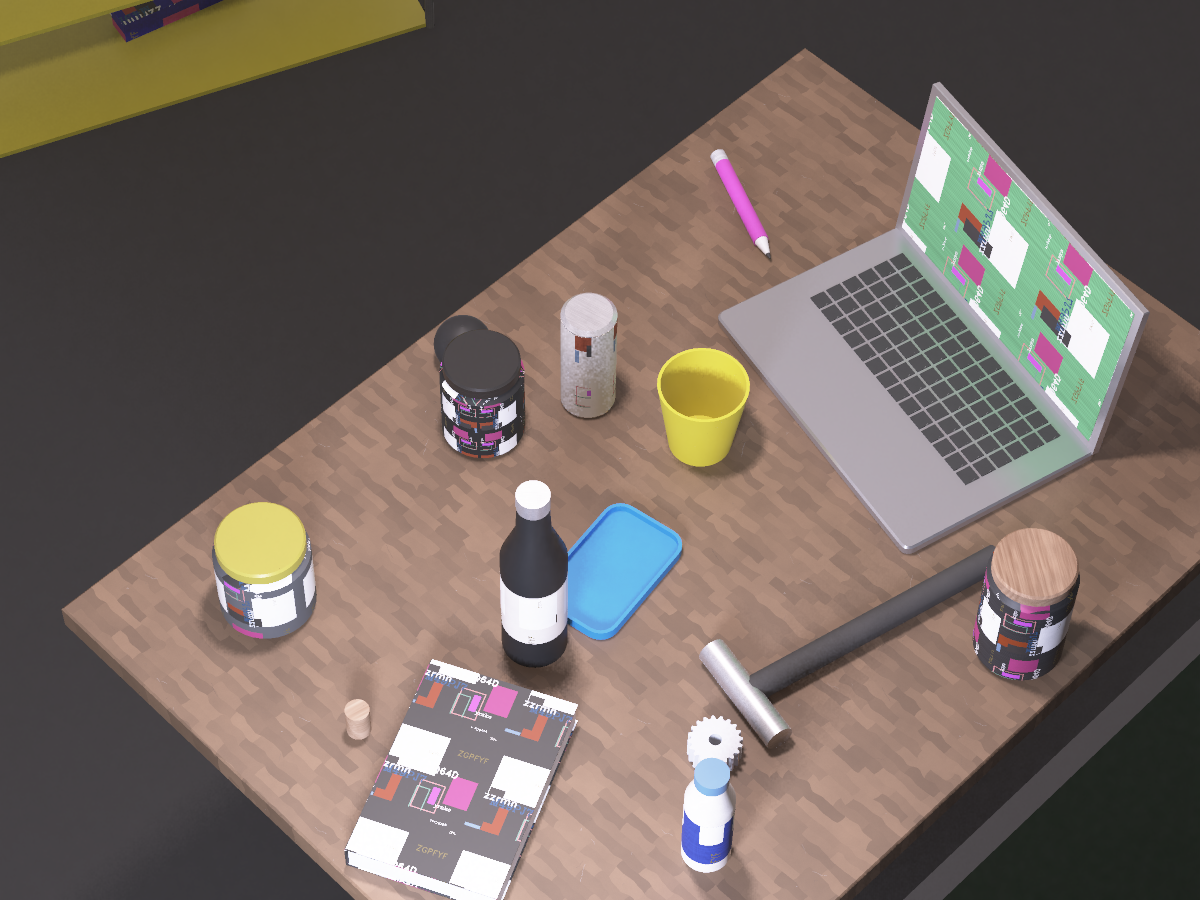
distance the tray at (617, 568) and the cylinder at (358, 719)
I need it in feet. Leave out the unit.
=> 1.0
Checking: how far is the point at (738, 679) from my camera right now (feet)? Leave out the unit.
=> 8.9
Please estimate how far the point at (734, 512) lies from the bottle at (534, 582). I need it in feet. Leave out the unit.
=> 0.9
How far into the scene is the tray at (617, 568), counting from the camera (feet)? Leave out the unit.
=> 9.2
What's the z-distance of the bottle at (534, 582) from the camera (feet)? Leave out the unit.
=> 8.7
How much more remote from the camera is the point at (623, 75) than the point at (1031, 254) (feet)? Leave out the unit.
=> 4.2
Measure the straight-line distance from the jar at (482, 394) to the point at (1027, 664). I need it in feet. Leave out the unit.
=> 1.8
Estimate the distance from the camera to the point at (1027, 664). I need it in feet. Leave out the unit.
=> 8.9
